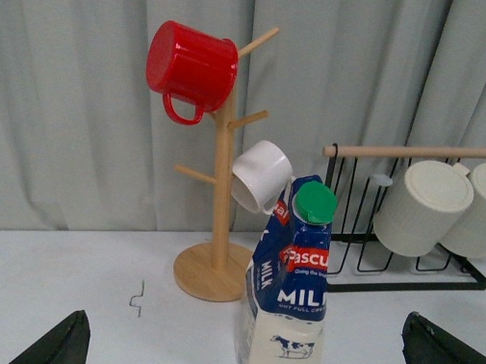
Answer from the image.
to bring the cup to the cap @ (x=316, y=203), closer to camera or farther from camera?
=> closer
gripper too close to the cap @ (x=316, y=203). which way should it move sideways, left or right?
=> left
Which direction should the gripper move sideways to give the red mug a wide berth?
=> right
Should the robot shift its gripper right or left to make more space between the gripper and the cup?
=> left
